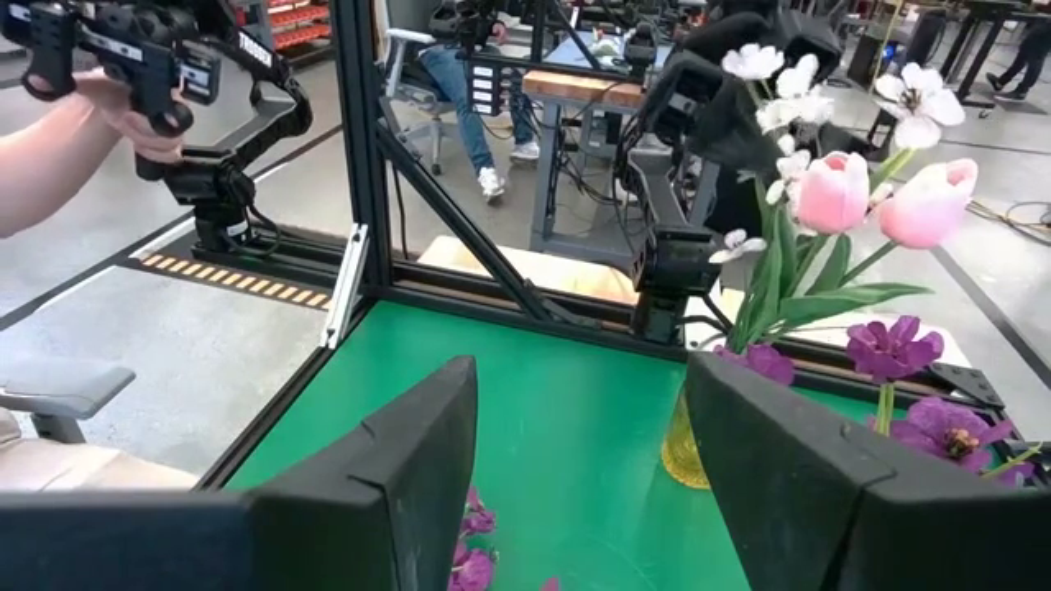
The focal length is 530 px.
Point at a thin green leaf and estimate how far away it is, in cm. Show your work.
Location: (826, 281)
Edge pixels: (822, 290), (849, 240)
Apparent size = sqrt((849 - 822)^2 + (290 - 240)^2) = 57 px
Actual size: about 3.5 cm
Distance = focal length * actual size / apparent size = 530 * 3.5 / 57 = 32.5 cm
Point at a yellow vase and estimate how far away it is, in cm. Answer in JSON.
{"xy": [680, 457], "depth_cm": 48.5}
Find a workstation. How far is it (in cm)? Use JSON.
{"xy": [578, 327], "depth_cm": 64.5}
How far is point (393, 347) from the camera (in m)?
0.622
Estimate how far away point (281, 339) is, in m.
1.812
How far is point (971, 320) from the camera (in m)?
2.214
